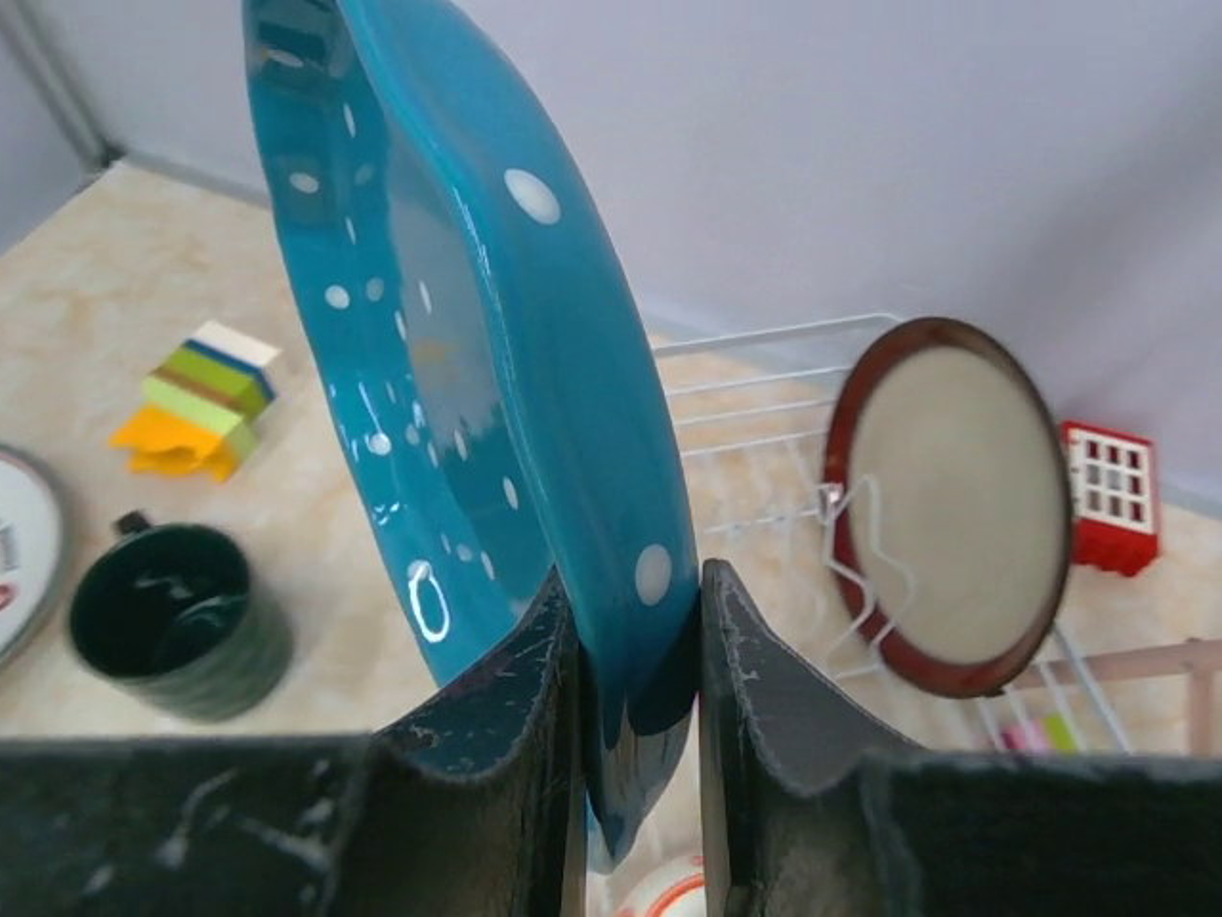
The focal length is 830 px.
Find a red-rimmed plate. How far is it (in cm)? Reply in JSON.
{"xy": [946, 469], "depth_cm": 44.4}
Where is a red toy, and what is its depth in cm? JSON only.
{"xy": [1110, 457], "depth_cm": 57.6}
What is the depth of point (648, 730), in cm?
12.0
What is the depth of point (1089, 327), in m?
0.550
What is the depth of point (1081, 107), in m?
0.445
